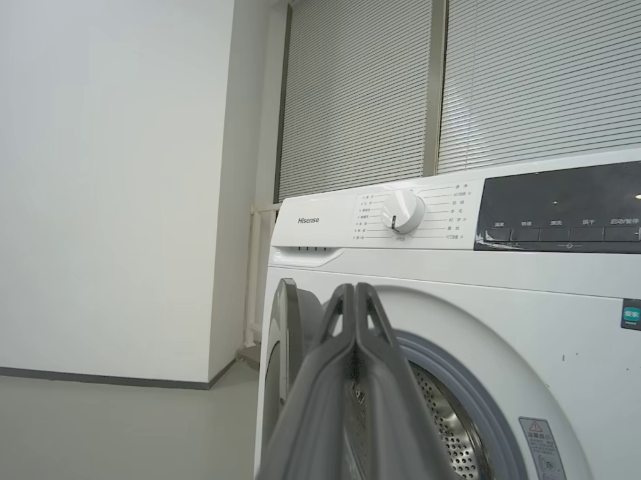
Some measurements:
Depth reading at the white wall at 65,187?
58.8in

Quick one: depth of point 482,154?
44.3in

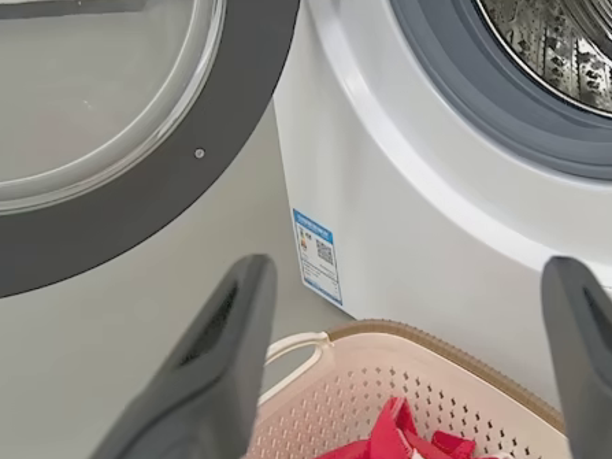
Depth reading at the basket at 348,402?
22.1in

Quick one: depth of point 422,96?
19.3in

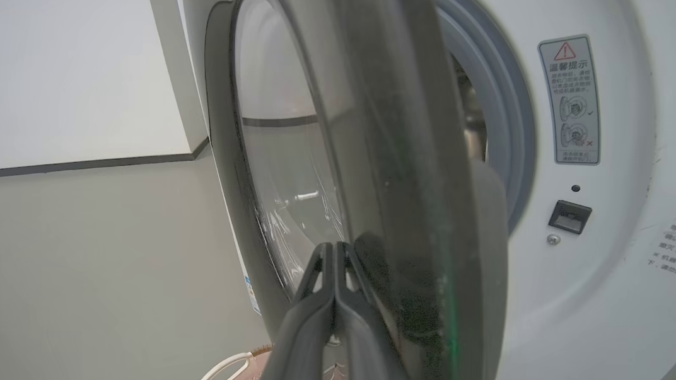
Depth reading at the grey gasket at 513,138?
8.3in

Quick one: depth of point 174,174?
57.9in

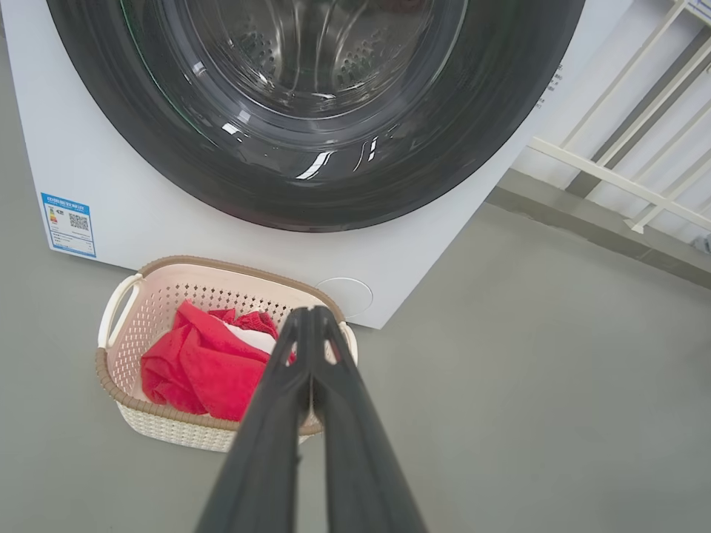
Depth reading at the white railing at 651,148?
49.7in

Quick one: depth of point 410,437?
21.2in

